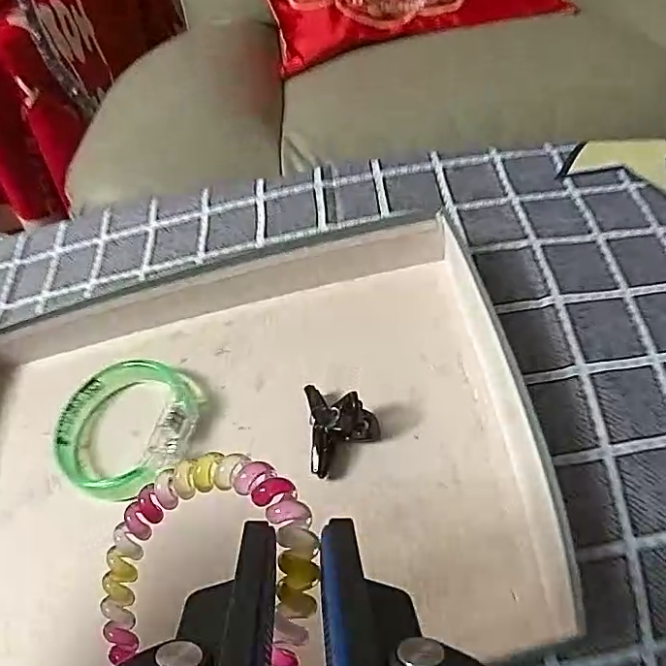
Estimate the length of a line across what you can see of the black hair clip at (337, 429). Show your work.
Actual size ≈ 3.0 cm
Edges: (311, 432), (379, 426)
Size in the image = √((379 − 311)² + (432 − 426)²) = 68 px
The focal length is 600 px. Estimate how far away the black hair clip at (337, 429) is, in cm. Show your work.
Depth = focal length × actual size / size in the image = 600 × 3.0 / 68 = 26.5 cm
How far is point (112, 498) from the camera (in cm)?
27.1
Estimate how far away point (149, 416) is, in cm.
29.4
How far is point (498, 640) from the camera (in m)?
0.20
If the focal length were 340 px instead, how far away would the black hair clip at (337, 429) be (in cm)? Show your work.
Depth = focal length × actual size / size in the image = 340 × 3.0 / 68 = 15.0 cm
